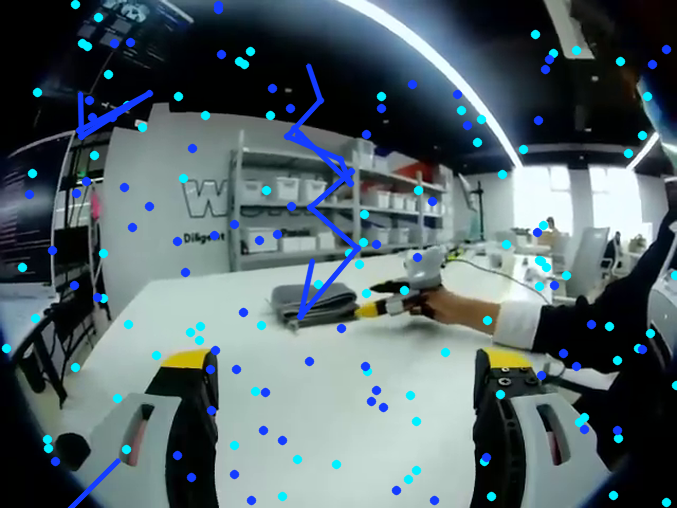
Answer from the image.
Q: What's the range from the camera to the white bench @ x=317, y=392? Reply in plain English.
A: Close to 0.8ft.
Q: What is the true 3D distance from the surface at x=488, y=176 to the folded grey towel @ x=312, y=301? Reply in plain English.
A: Estimated: 20.4ft.
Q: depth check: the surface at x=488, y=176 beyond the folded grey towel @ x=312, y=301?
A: Yep.
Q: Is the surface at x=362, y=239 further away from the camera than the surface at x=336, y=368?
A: Yep.
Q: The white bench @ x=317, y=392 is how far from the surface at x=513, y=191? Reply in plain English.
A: About 20.3ft, straight-line.
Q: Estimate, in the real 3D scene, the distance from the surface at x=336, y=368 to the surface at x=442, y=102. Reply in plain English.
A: Looks like 11.6ft.
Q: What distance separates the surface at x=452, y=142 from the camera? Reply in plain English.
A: Approximately 12.2ft.
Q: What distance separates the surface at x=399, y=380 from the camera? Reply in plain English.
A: Depth: 0.9ft.
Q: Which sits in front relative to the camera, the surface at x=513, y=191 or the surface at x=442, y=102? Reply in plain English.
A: The surface at x=442, y=102 is nearer.
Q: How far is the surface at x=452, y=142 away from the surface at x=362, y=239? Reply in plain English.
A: I'd say 9.1ft.
